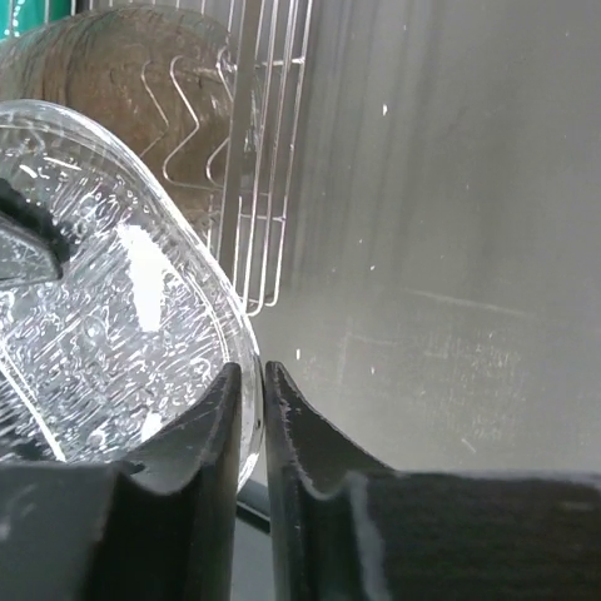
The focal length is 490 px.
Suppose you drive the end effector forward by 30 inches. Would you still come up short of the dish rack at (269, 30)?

no

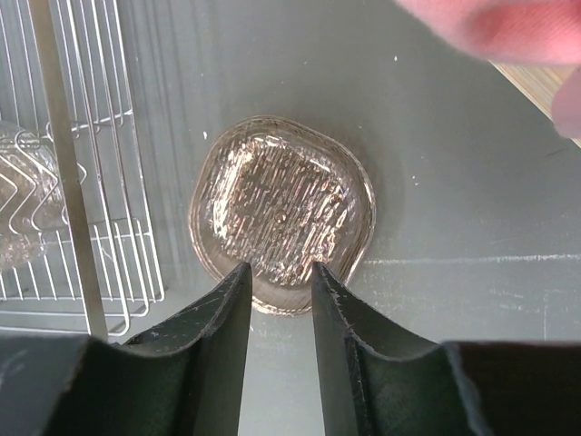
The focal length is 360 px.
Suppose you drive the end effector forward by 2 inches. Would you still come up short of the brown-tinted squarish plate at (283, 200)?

yes

